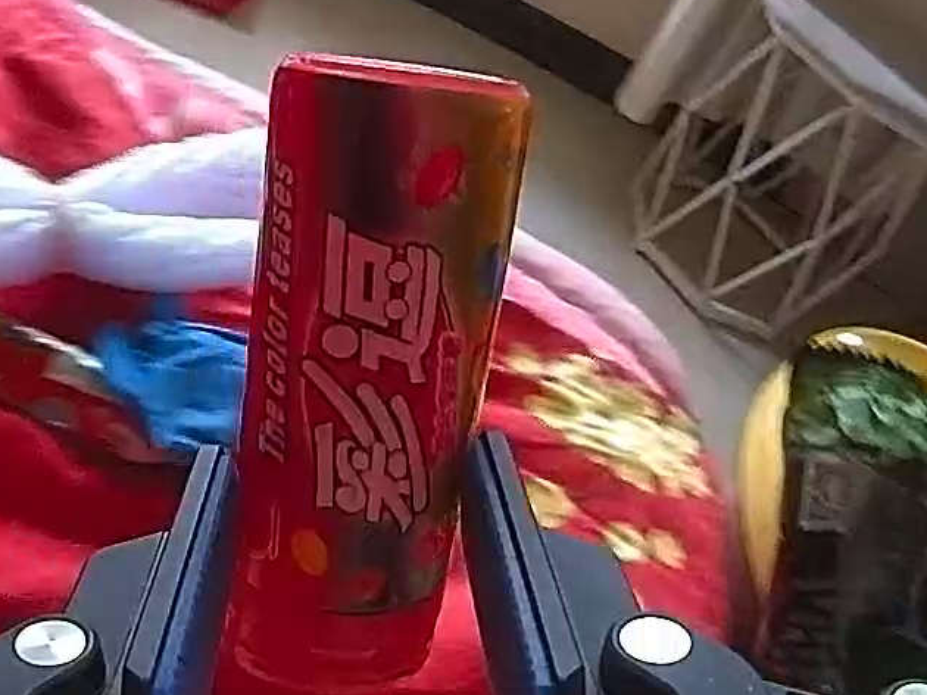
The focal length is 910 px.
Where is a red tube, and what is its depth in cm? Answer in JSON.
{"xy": [377, 351], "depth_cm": 11.1}
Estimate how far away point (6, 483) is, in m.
0.239
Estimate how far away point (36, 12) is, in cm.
37.3
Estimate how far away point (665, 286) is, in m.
1.241
